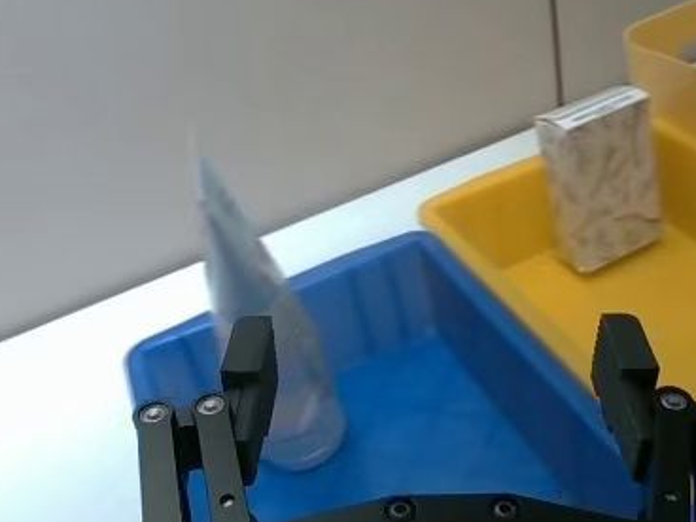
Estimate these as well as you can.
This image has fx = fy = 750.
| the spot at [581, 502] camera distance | 30.0 cm. |
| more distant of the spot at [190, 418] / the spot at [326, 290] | The spot at [326, 290]. |
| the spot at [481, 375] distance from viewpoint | 36.1 cm. |
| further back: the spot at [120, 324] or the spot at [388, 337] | The spot at [120, 324]. |
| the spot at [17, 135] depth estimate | 44.1 cm. |
